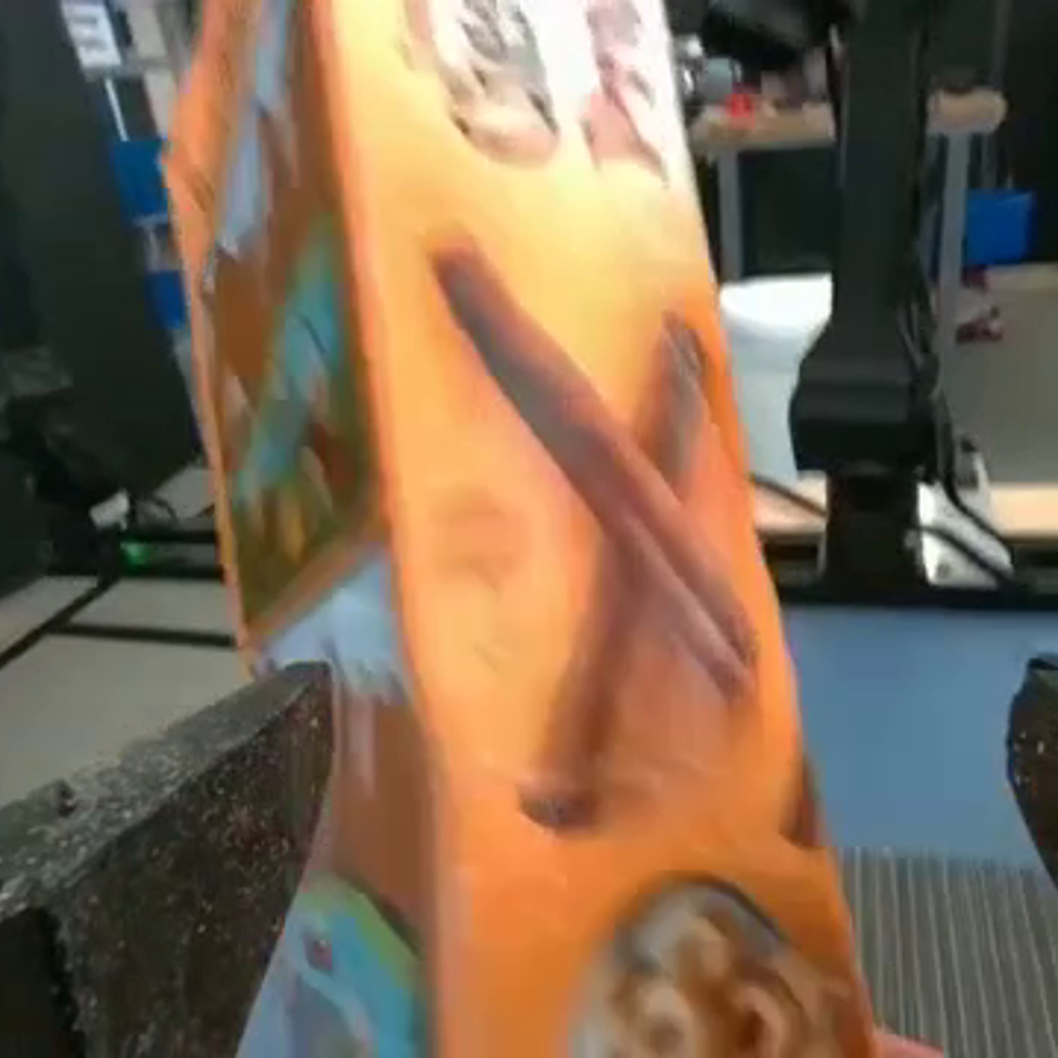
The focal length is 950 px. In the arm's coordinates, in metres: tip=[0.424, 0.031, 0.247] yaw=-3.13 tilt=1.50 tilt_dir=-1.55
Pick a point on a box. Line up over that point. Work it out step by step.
Box: pixel (571, 900)
Where the gripper would land: (690, 998)
Offset right in the picture ~ -0.015 m
Offset up in the picture ~ 0.004 m
Picture right, in the arm's axes = (cos(yaw), sin(yaw)) = (cos(-3.13), sin(-3.13)) = (-1.000, -0.012)
Picture up, in the arm's axes = (-sin(yaw), cos(yaw)) = (0.012, -1.000)
Move = offset right * picture right + offset up * picture up = -0.015 * (-1.000, -0.012) + 0.004 * (0.012, -1.000) = (0.015, -0.004) m
Target = tip + move = (0.424, 0.031) + (0.015, -0.004) = (0.439, 0.027) m
Distance to move = sqrt(0.015**2 + (-0.004)**2) = 0.016 m
Lined up before the move (within 0.02 m)? 0.016 < 0.02, so yes
